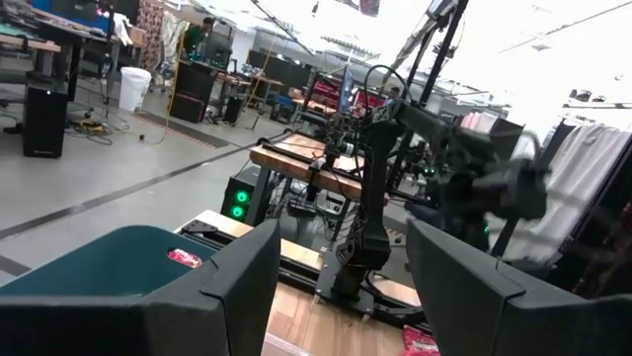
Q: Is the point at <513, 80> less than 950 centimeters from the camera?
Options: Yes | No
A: Yes
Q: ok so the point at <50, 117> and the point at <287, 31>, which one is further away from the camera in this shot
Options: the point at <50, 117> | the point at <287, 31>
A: the point at <287, 31>
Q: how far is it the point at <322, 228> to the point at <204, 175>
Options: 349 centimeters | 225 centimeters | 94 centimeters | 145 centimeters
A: 145 centimeters
